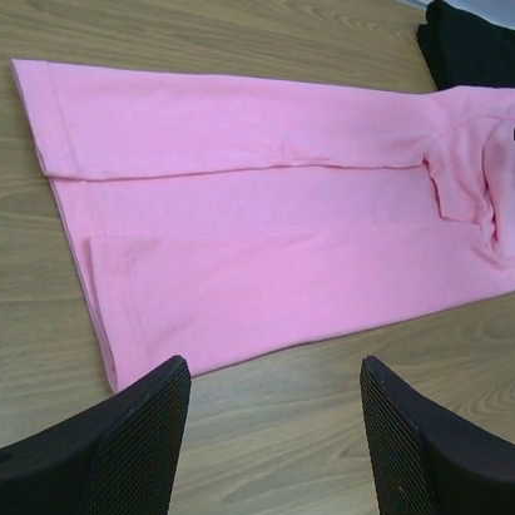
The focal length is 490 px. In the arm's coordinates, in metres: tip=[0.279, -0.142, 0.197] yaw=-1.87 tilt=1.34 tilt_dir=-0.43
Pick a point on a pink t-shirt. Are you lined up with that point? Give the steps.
Pink t-shirt: at (248, 218)
Where the gripper would land, going straight down: (134, 443)
Offset right in the image ≈ 0.067 m
Offset up in the image ≈ 0.182 m
Image right, in the arm's axes = (cos(yaw), sin(yaw)) = (cos(-1.87), sin(-1.87)) = (-0.295, -0.956)
Image up, in the arm's axes = (-sin(yaw), cos(yaw)) = (0.956, -0.295)
Move = offset right · image right + offset up · image up = 0.067 · (-0.295, -0.956) + 0.182 · (0.956, -0.295) = (0.154, -0.118) m
Goal = tip + move = (0.279, -0.142) + (0.154, -0.118) = (0.433, -0.260) m
Length of the move = √(0.154² + (-0.118)²) = 0.194 m
Lined up (within 0.02 m)? 0.194 ≥ 0.02, so no
